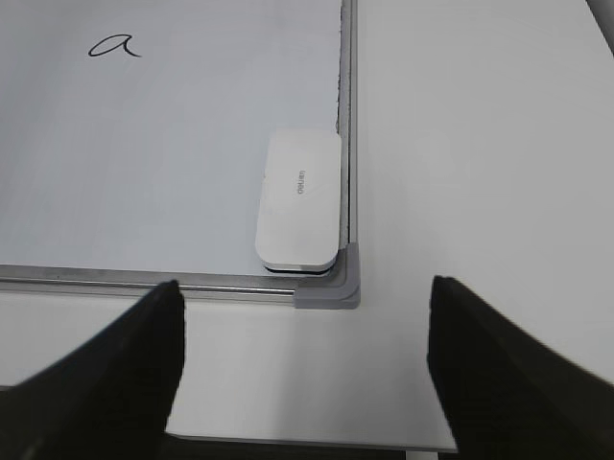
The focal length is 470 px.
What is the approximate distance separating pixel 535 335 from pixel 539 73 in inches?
11.06

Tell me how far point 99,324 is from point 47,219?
10.8 cm

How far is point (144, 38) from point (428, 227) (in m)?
0.373

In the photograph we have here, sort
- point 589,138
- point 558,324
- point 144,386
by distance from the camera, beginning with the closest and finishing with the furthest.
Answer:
point 144,386 → point 558,324 → point 589,138

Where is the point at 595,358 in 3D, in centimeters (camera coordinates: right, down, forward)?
(18.9, 9.7, 31.3)

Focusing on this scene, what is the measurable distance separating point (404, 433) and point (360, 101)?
299 millimetres

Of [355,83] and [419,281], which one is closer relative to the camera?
[419,281]

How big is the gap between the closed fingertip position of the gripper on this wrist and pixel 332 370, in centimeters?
21.0

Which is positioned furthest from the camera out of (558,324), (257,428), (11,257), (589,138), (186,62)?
(186,62)

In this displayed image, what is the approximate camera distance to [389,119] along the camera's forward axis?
1.463ft

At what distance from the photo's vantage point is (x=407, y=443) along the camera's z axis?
0.290m

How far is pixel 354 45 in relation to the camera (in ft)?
1.671

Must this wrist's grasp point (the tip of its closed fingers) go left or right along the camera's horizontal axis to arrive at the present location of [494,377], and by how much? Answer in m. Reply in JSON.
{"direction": "right", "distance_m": 0.033}

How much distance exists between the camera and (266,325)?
13.15 inches

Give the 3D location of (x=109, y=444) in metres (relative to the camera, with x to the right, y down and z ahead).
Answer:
(-0.033, 0.039, 0.079)

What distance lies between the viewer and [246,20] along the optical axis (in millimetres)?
537

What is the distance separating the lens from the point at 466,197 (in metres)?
0.391

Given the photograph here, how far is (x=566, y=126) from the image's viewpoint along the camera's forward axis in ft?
1.417

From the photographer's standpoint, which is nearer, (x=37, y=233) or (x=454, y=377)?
(x=454, y=377)

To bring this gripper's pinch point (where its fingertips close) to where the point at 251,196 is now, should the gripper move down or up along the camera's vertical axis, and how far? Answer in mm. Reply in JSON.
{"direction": "up", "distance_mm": 38}

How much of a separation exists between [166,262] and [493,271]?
0.807ft

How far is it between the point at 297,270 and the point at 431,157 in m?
0.170

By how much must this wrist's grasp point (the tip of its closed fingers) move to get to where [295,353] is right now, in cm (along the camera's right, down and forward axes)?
(-0.8, 7.1, 20.1)

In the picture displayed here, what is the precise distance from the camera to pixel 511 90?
0.462 metres

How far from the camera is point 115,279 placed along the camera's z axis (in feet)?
1.143

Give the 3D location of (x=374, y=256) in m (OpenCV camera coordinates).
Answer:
(0.050, 0.034, 0.362)

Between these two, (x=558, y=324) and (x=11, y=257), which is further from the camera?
(x=11, y=257)
